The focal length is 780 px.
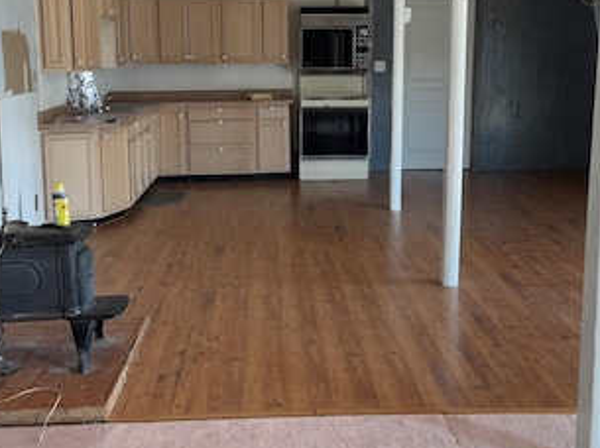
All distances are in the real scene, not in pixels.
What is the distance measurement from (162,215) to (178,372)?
3444 mm

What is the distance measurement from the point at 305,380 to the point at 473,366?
0.79 metres

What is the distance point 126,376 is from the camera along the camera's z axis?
11.6ft

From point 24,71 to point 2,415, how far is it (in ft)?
10.9

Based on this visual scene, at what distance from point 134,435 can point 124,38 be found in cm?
601

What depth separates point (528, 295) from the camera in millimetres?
4676

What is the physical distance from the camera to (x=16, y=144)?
18.2 ft

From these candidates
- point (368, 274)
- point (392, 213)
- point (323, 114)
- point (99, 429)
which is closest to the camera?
point (99, 429)

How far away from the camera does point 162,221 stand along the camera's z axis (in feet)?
21.9

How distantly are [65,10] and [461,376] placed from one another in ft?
14.9

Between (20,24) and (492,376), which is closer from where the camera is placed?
(492,376)

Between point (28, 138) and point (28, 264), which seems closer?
point (28, 264)

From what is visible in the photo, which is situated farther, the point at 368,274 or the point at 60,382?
the point at 368,274

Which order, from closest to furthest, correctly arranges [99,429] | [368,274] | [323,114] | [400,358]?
[99,429]
[400,358]
[368,274]
[323,114]

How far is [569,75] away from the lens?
8.89m

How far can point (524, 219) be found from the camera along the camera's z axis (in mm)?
6702

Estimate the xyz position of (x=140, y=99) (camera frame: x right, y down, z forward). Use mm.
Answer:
(-1783, -1401, 8645)

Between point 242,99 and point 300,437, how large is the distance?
608cm

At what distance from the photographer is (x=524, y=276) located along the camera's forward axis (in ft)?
16.7

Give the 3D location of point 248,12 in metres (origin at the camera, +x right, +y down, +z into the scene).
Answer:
(-0.55, -2.29, 8.30)

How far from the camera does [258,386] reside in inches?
136

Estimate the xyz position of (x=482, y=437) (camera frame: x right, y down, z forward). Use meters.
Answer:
(0.70, 0.81, 3.02)

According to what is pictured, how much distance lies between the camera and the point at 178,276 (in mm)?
5084
